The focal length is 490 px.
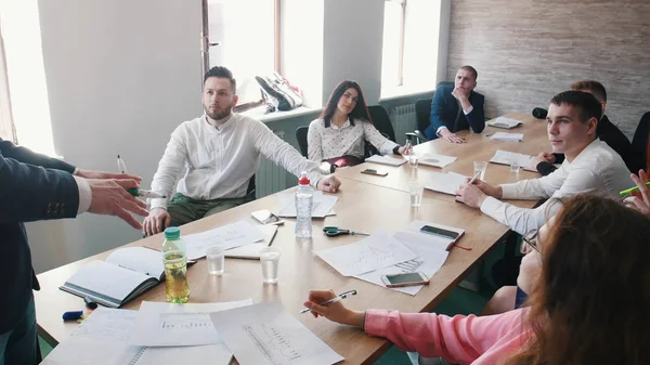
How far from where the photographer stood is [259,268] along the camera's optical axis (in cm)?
163

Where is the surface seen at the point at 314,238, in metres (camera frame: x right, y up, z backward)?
(-0.04, -0.21, -1.87)

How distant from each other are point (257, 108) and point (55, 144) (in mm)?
1860

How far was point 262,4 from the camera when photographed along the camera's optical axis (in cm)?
429

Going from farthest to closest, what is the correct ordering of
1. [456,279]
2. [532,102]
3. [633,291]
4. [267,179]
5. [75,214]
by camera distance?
[532,102] → [267,179] → [456,279] → [75,214] → [633,291]

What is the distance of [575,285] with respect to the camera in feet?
2.70

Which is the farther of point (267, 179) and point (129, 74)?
point (267, 179)

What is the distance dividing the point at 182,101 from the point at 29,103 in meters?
0.87

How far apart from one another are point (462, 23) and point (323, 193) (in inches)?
171

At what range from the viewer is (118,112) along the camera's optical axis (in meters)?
2.88

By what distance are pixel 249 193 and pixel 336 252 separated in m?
1.31

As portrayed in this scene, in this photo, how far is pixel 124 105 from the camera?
2.90 m

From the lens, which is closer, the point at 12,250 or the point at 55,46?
the point at 12,250

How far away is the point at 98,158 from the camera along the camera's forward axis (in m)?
2.83

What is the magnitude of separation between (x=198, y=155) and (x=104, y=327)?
1673mm

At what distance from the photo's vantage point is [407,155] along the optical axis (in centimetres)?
316

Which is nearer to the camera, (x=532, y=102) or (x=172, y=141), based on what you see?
(x=172, y=141)

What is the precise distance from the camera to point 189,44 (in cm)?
316

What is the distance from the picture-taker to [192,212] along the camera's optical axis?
271cm

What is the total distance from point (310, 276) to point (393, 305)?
0.30m

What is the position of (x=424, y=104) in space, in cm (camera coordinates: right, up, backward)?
(94, 74, -468)

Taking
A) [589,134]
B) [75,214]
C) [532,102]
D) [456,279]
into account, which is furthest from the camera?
[532,102]

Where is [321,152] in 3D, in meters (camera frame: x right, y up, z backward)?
(-0.03, 0.21, -3.49)
